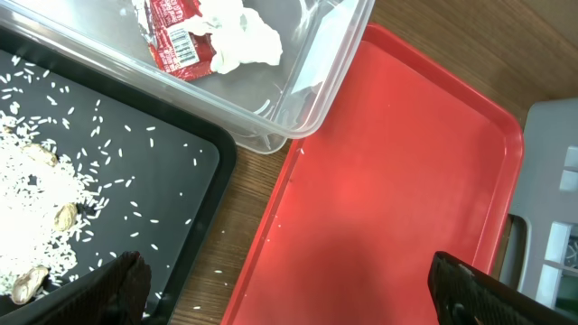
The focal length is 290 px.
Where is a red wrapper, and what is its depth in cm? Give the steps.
Location: (183, 53)
Edge pixels: (156, 40), (209, 40)
Span in the image = 209 − 156 = 53 px
Actual span ≈ 4.2 cm
Distance = focal length × actual span / span in the image = 290 × 4.2 / 53 = 23.0 cm
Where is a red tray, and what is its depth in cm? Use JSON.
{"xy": [392, 193], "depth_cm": 33.0}
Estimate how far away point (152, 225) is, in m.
0.25
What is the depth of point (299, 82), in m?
0.25
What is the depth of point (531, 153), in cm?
38.6
